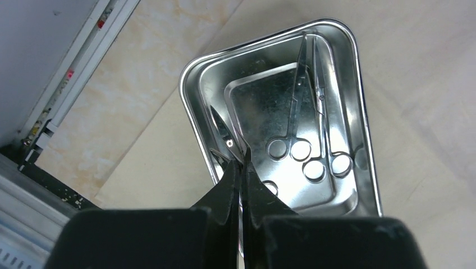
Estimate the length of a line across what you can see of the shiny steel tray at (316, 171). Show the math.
True size ~ 15.8 cm
Edge pixels: (198, 140), (365, 115)
Size in the image = sqrt((365 - 198)**2 + (140 - 115)**2) = 169 px
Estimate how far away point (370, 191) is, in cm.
27.2
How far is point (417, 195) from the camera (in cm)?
29.3
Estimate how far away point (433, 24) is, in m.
0.237
